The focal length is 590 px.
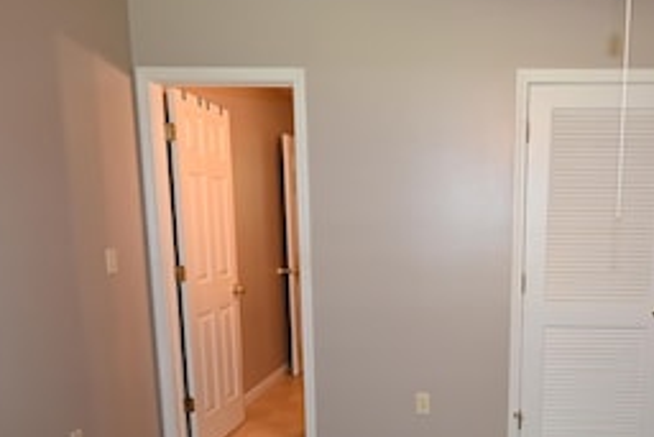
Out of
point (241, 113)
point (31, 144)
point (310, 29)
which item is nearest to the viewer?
point (31, 144)

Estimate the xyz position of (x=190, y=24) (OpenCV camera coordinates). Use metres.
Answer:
(-0.58, -0.86, 3.30)

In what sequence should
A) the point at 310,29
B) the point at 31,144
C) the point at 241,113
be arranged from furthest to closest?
the point at 241,113 > the point at 310,29 > the point at 31,144

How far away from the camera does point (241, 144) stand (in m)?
4.72

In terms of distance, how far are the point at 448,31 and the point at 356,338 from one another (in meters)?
1.56

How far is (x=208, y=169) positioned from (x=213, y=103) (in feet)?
1.38

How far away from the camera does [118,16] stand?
10.8 ft

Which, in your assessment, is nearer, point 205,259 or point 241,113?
point 205,259

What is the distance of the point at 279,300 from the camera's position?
5323 mm

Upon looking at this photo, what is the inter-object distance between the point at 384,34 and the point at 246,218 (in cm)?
199

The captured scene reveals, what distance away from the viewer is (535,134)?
2.88 m

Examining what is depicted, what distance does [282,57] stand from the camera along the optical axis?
320 centimetres

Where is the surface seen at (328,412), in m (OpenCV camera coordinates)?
(0.02, 1.05, 3.11)

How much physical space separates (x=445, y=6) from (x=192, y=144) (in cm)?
152

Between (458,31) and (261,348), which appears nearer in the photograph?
(458,31)

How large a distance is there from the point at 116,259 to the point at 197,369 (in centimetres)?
80

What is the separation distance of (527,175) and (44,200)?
207 centimetres

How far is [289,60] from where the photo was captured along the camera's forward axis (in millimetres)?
3186

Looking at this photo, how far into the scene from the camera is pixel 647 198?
8.99 feet

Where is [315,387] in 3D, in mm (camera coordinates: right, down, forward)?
(-42, 914, 3129)

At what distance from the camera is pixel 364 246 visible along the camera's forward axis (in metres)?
3.08

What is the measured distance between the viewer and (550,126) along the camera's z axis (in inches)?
113
